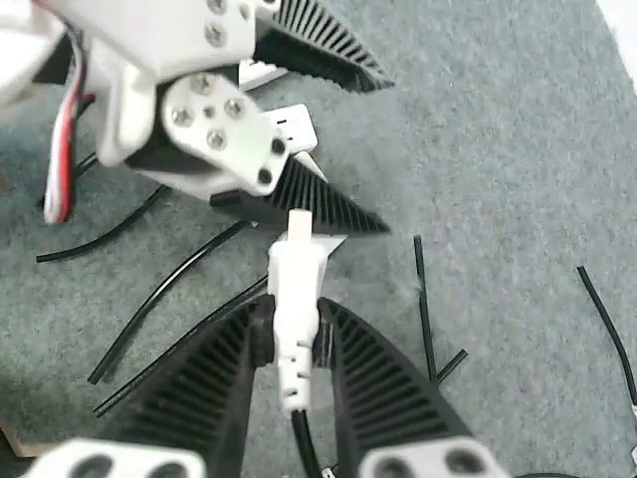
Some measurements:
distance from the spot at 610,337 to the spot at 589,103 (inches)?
8.0 inches or so.
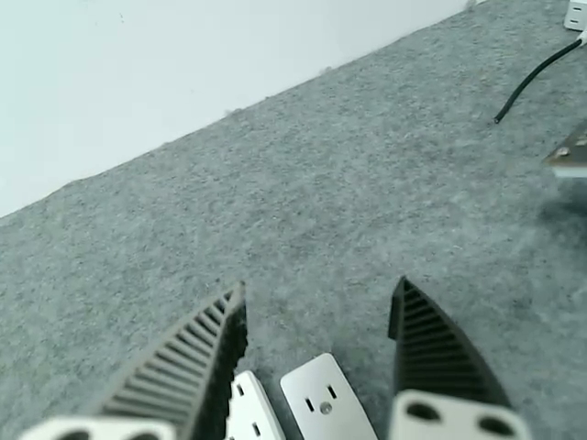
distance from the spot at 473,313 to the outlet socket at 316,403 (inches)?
3.9 inches or so.
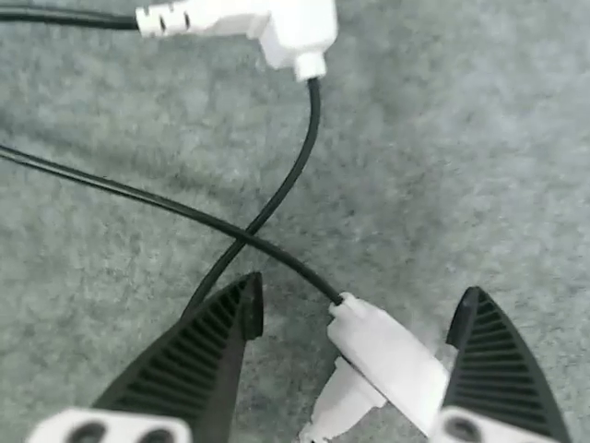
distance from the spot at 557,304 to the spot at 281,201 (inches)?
5.6 inches or so.
